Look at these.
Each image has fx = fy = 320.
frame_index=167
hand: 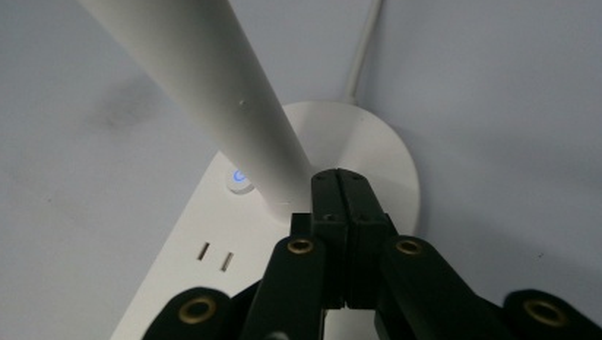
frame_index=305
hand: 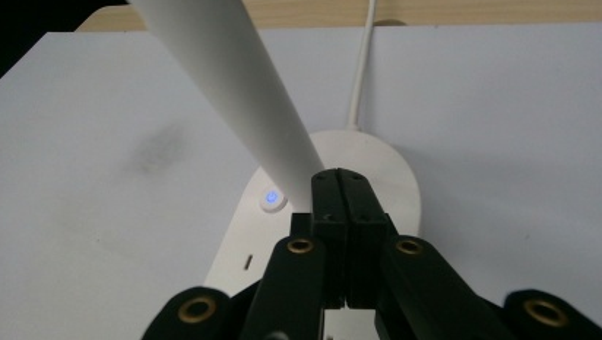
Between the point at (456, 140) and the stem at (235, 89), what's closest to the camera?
the stem at (235, 89)
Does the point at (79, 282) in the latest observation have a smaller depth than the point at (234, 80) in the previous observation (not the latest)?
no
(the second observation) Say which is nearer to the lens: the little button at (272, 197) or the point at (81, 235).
the little button at (272, 197)
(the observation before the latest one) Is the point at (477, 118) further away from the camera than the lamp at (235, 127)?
yes
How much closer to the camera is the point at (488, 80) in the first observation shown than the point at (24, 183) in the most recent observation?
15.5 centimeters
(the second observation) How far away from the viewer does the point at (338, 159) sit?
17.5 centimeters
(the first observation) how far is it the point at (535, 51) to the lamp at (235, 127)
17.2 centimeters
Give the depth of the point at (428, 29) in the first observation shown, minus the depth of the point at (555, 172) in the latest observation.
2.9 centimeters
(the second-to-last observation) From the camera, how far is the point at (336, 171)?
10.5 centimeters
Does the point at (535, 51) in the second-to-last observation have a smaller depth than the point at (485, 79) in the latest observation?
yes
